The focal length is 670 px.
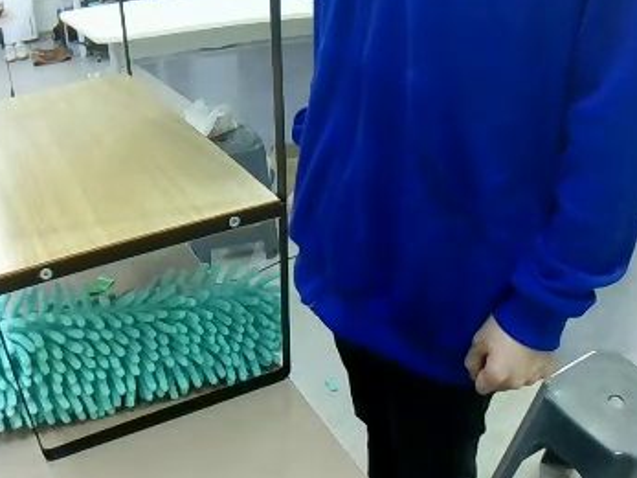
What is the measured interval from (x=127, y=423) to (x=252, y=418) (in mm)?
98

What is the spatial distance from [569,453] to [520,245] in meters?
0.727

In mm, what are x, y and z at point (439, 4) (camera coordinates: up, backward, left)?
(191, -510, -100)

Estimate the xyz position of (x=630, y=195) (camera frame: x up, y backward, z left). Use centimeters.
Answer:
(3.9, -48.7, -24.8)

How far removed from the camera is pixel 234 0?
2.169 meters

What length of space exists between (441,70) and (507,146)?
0.270 feet

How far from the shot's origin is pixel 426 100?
0.557 meters

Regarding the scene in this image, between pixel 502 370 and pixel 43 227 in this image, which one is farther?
pixel 502 370

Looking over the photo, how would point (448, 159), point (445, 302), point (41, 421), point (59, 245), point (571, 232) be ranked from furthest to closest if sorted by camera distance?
1. point (445, 302)
2. point (448, 159)
3. point (571, 232)
4. point (41, 421)
5. point (59, 245)

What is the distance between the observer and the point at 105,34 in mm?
1748

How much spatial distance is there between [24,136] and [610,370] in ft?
3.676

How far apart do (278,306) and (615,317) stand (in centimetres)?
185.0

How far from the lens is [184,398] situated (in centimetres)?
51.4

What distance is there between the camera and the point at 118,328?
1.583 feet

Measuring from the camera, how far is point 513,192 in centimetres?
55.0

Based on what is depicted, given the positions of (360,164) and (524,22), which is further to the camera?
(360,164)

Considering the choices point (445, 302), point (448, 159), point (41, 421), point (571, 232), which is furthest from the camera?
point (445, 302)

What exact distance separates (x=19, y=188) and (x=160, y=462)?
0.781 ft

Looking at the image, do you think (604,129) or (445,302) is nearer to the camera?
(604,129)

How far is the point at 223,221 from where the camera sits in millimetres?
439

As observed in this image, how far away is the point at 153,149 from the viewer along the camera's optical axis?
537mm

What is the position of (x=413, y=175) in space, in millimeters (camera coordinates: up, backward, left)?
(59, -601, -88)

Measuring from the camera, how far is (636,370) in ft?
3.988
